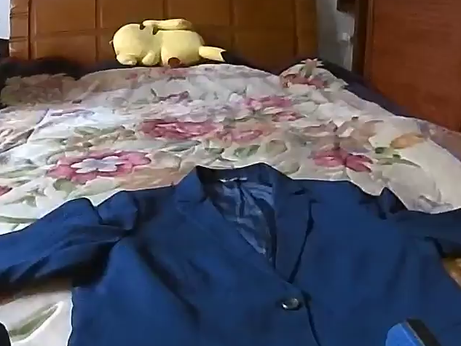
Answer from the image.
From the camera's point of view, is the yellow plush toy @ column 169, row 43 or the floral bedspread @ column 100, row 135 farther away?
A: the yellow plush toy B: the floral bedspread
A
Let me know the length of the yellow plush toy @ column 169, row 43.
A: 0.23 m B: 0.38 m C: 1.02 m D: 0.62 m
B
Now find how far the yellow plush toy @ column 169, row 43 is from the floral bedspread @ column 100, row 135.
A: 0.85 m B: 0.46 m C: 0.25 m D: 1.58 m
A
